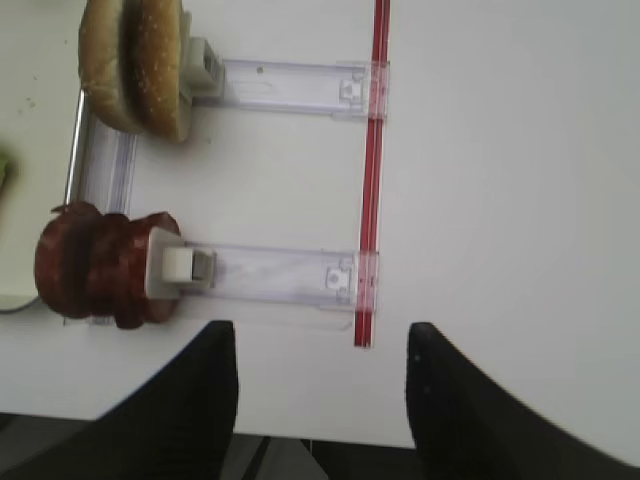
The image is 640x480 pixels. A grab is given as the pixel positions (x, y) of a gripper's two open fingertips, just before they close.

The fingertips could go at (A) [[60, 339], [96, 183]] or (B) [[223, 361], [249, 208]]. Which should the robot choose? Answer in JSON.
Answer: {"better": "A", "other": "misses"}

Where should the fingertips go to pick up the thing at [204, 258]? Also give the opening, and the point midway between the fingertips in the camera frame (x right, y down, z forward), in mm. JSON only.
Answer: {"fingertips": [[112, 349], [146, 195]], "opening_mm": 87, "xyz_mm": [-108, 26, 275]}

